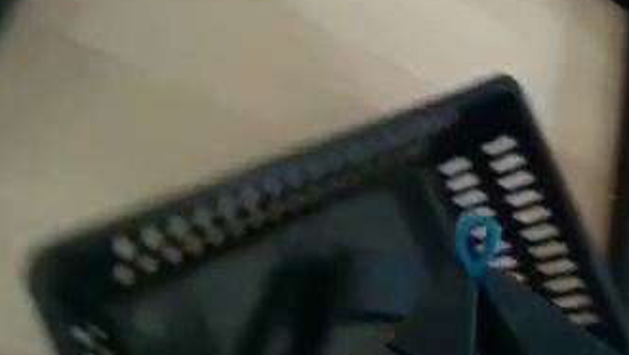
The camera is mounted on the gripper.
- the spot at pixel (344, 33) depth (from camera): 24.8 cm
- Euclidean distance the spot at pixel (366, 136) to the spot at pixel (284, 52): 7.0 cm
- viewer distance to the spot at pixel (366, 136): 18.2 cm
